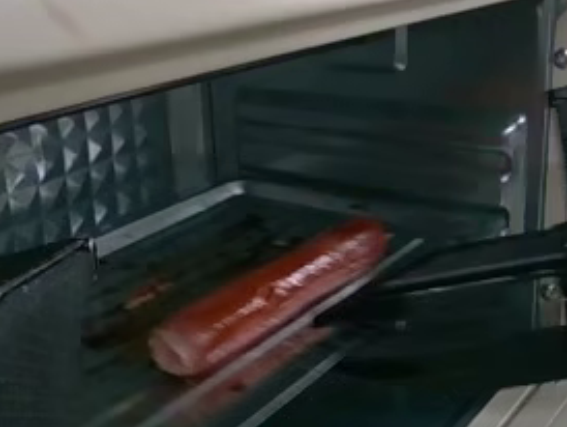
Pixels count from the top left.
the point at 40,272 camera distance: 10 centimeters.
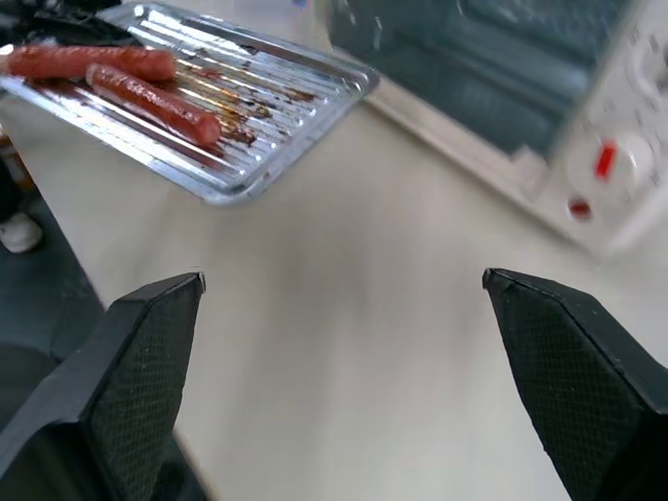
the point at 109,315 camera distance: 7 centimeters.
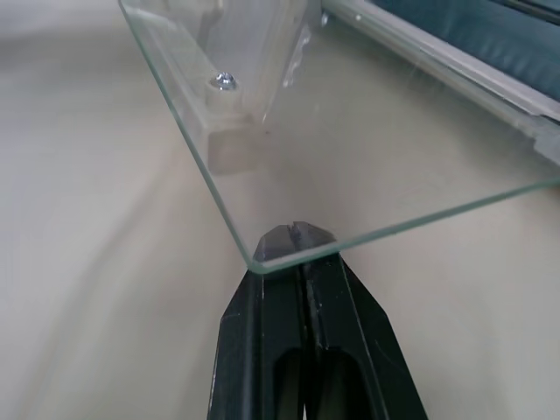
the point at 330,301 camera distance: 6 centimeters.
